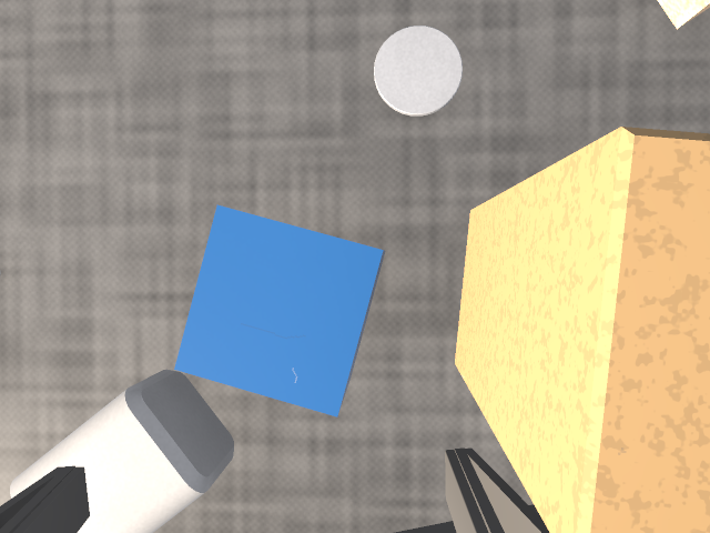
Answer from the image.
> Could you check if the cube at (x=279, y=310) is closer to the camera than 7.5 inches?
Yes
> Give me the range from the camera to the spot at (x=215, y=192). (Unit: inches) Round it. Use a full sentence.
Seen from the camera, the spot at (x=215, y=192) lies at a depth of 5 inches.
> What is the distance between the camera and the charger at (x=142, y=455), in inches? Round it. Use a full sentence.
By my estimate, the charger at (x=142, y=455) is 4 inches from the camera.
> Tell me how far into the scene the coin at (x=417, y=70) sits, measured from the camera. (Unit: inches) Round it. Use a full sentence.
The camera depth at the coin at (x=417, y=70) is 5 inches.
